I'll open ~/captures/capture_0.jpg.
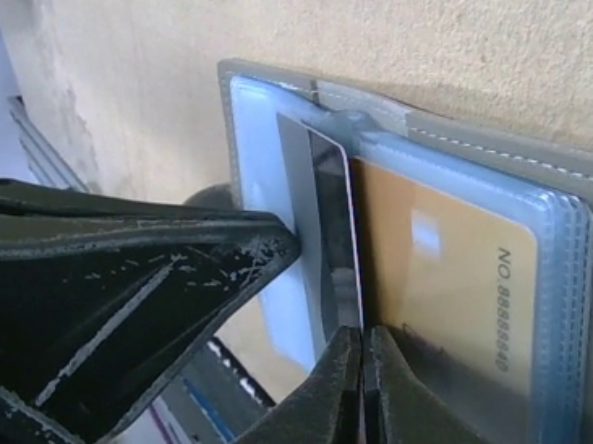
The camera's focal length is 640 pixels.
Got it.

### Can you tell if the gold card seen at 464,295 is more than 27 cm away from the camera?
No.

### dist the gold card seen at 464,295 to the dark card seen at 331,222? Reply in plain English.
The Euclidean distance from the gold card seen at 464,295 to the dark card seen at 331,222 measures 4.8 cm.

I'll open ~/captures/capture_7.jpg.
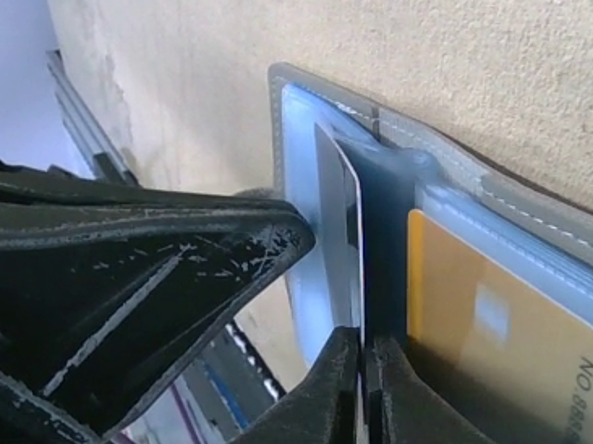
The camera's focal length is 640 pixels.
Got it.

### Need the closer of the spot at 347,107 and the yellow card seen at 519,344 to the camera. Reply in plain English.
Between the spot at 347,107 and the yellow card seen at 519,344, the one that comes first in depth is the yellow card seen at 519,344.

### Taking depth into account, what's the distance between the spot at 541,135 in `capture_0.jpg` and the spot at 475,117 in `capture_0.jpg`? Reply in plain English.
Going straight from the spot at 541,135 in `capture_0.jpg` to the spot at 475,117 in `capture_0.jpg` covers 1.6 cm.

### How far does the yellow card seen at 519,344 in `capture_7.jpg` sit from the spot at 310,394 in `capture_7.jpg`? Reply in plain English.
The straight-line distance between the spot at 310,394 in `capture_7.jpg` and the yellow card seen at 519,344 in `capture_7.jpg` is 3.6 cm.

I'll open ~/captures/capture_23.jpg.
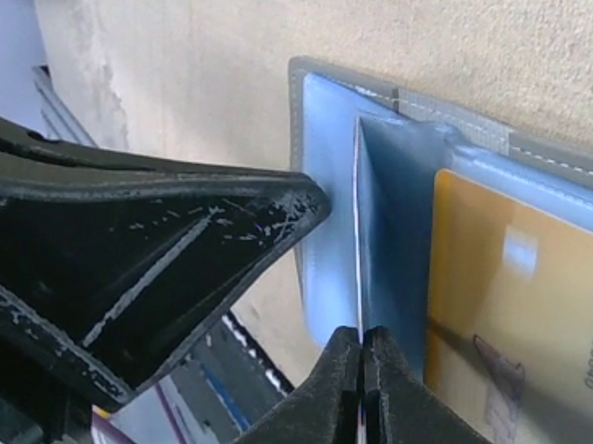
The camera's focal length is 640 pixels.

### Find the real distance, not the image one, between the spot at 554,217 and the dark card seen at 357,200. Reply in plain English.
The spot at 554,217 and the dark card seen at 357,200 sit about 7.0 cm from each other.

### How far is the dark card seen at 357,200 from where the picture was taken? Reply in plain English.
The camera is separated from the dark card seen at 357,200 by 17.7 cm.

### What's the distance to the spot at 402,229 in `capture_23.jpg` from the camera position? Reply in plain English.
Measured from the camera, the spot at 402,229 in `capture_23.jpg` is 16.1 cm away.

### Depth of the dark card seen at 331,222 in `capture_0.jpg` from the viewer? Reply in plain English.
Along the camera's viewing axis, the dark card seen at 331,222 in `capture_0.jpg` is 15.8 cm out.

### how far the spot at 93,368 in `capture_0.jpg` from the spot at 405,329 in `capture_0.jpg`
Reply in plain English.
The estimated distance from the spot at 405,329 in `capture_0.jpg` to the spot at 93,368 in `capture_0.jpg` is 8.7 cm.

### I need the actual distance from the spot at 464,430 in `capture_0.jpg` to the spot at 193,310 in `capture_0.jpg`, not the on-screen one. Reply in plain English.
The distance of the spot at 464,430 in `capture_0.jpg` from the spot at 193,310 in `capture_0.jpg` is about 11.2 cm.

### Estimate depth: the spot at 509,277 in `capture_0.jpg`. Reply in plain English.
The camera sees the spot at 509,277 in `capture_0.jpg` at a depth of 10.4 cm.

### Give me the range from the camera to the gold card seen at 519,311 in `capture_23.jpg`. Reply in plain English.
From the look of it, the gold card seen at 519,311 in `capture_23.jpg` is 12.7 cm from the camera.

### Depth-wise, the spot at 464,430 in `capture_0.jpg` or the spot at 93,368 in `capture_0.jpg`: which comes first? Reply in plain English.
Of the spot at 93,368 in `capture_0.jpg` and the spot at 464,430 in `capture_0.jpg`, the one nearer the lens is the spot at 464,430 in `capture_0.jpg`.

